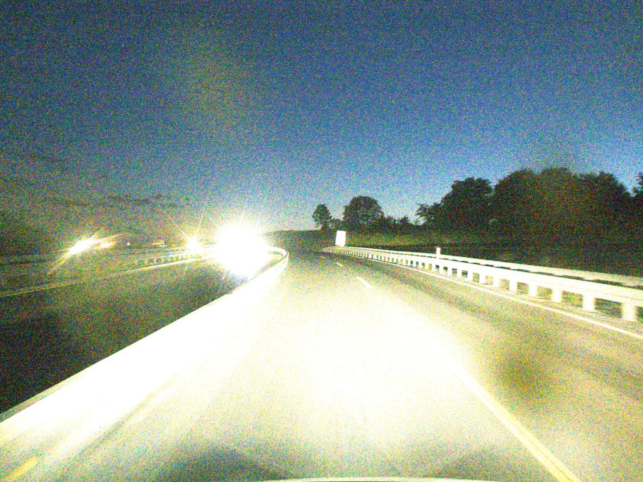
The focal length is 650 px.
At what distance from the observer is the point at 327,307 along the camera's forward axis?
1493cm

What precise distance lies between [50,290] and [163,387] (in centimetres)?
1453

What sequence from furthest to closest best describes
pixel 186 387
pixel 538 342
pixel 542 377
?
pixel 538 342
pixel 542 377
pixel 186 387

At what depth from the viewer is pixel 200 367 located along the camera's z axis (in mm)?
7851

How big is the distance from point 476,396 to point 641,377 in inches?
95.0

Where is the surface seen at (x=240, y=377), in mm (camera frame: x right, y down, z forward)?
(-908, 1460, 7315)

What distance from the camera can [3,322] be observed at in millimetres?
12061

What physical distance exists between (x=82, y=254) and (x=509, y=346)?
746 inches

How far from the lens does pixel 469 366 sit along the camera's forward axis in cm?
807

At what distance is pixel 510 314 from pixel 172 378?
889 cm

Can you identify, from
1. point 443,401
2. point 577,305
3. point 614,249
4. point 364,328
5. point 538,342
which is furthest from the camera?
point 614,249

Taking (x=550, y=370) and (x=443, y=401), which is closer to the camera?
(x=443, y=401)

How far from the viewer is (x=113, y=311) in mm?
13974

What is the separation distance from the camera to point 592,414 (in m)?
5.77

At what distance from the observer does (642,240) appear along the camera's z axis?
51496 millimetres

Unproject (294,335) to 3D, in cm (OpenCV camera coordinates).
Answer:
(-43, 146, 1057)

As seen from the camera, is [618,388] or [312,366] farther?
[312,366]

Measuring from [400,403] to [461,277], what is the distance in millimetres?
22410

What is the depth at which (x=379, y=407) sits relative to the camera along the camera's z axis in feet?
19.8

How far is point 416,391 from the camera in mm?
6636

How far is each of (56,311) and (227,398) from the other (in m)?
8.82

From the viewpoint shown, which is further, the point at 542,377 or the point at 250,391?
the point at 542,377

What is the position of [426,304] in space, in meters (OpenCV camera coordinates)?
(2.65, 1.52, 16.20)
